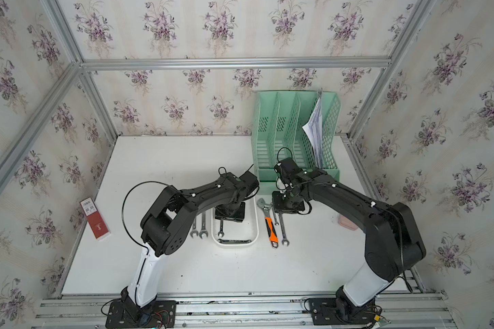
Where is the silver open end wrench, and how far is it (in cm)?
(285, 240), 89.4 cm
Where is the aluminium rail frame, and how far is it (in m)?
(202, 320), 0.741 m
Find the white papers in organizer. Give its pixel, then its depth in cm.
(313, 126), 88.3 cm
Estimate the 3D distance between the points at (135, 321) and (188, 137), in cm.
81.0
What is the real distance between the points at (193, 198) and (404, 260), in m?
0.43
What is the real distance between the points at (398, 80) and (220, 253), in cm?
94.1
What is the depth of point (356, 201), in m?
0.53
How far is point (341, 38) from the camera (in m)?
0.93
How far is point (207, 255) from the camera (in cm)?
87.9
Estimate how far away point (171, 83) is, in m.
1.06
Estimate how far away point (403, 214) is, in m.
0.47
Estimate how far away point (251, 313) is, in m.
0.76
